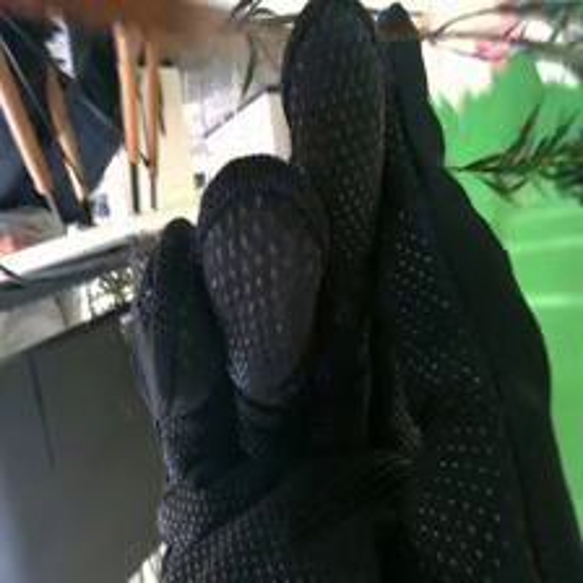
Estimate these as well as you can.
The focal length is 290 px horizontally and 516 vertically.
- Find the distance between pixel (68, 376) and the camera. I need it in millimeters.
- 571 millimeters.
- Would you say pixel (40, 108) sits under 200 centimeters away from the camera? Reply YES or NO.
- YES.
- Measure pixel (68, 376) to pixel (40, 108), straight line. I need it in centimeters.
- Around 48.8 centimeters, point to point.
